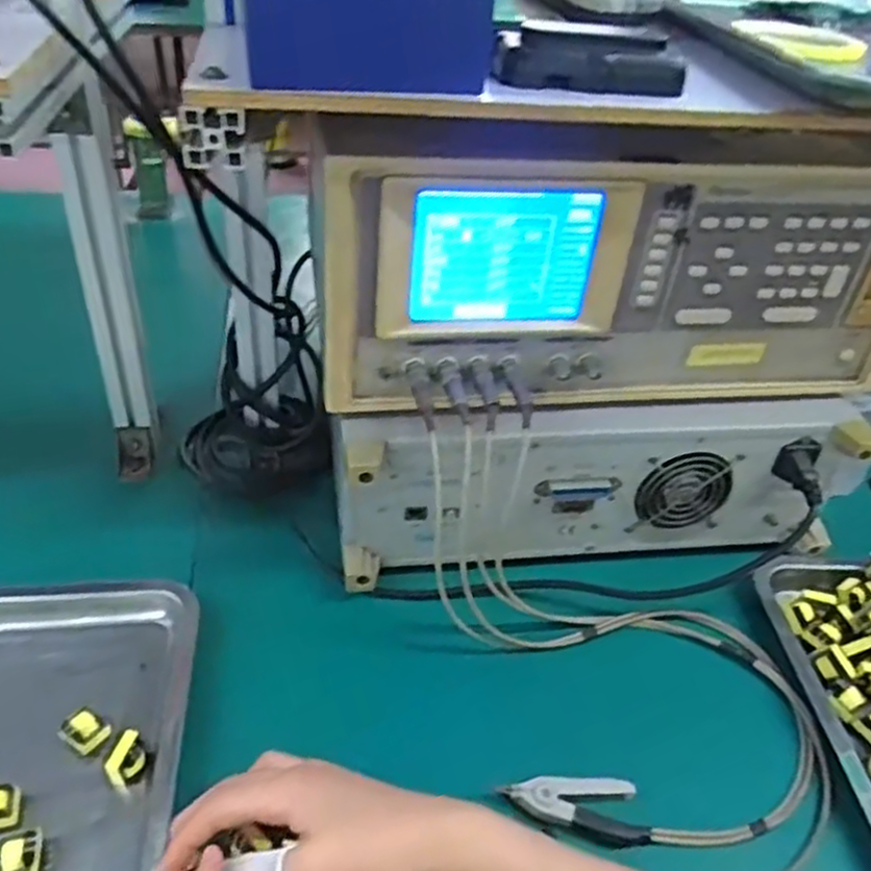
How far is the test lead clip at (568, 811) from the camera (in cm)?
46.4
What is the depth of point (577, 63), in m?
0.421
